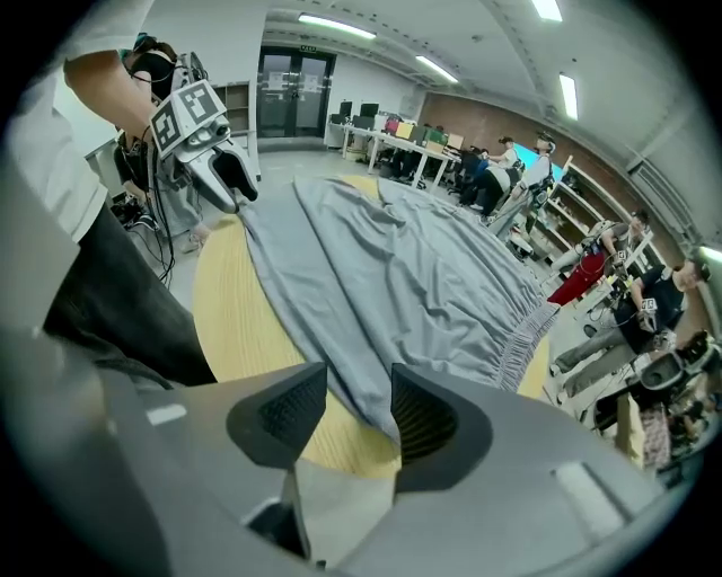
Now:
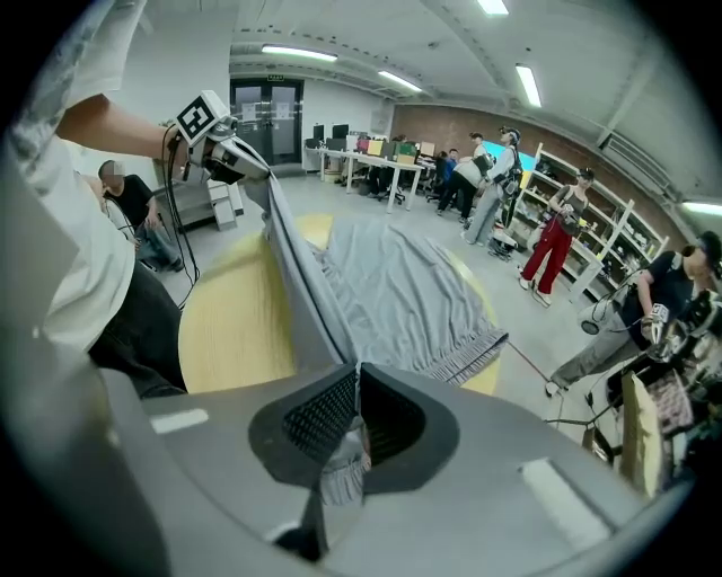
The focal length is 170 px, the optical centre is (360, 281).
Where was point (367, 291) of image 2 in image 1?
[434, 254]
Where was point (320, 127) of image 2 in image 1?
[348, 104]
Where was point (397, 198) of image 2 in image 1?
[419, 186]
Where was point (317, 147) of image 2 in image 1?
[342, 123]
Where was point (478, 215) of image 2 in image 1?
[501, 217]
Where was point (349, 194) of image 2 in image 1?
[370, 174]
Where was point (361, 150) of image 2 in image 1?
[389, 131]
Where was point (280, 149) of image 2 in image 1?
[303, 122]
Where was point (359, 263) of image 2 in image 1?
[419, 225]
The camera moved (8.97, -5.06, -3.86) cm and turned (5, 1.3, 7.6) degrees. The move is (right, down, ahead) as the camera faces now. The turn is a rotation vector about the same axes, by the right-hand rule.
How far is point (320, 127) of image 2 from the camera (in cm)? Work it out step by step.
Match in image 1: (348, 104)
Lens distortion: too large to triangulate
Depth by eye ≈ 325.0 cm
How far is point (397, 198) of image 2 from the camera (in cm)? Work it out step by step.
Match in image 1: (419, 186)
Lens distortion: too large to triangulate
Depth by eye ≈ 318.4 cm
